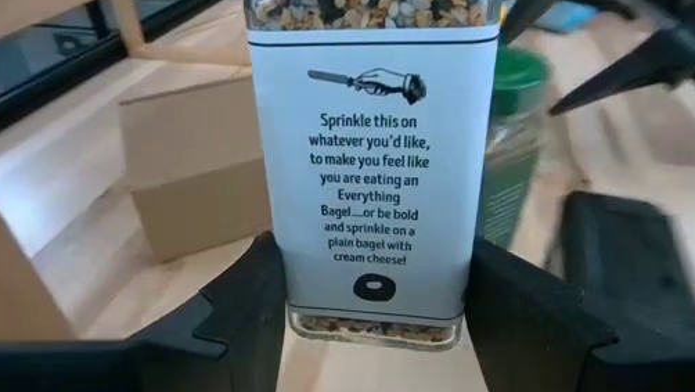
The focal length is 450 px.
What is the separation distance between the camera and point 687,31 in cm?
26.9

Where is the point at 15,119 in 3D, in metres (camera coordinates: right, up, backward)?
(-0.305, 0.070, -0.391)

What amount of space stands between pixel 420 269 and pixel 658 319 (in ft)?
0.27

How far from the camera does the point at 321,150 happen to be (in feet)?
0.26

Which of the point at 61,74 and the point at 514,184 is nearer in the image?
the point at 514,184

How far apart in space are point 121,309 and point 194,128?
0.11m

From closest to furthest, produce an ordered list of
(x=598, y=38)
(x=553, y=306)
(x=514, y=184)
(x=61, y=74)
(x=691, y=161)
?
1. (x=553, y=306)
2. (x=514, y=184)
3. (x=691, y=161)
4. (x=61, y=74)
5. (x=598, y=38)

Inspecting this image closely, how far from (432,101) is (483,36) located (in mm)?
12

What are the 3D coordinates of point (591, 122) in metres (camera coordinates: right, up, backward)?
(0.212, 0.064, -0.398)

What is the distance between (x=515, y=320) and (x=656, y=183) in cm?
31.7

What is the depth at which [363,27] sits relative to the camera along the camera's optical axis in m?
0.07

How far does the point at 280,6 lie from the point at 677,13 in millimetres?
298

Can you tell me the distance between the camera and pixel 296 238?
0.09m

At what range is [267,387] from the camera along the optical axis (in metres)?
0.08

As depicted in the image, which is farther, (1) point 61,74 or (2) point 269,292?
(1) point 61,74

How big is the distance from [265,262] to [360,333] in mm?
31

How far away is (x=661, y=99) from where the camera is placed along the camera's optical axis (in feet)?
1.44

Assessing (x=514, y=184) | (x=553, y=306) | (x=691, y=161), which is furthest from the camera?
(x=691, y=161)

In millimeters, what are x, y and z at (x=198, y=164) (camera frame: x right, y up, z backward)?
(-81, 17, -239)

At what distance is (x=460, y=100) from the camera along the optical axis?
73 mm

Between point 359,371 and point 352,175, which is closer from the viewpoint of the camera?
point 352,175

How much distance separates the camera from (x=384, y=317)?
3.91 inches

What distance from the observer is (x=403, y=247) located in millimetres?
88
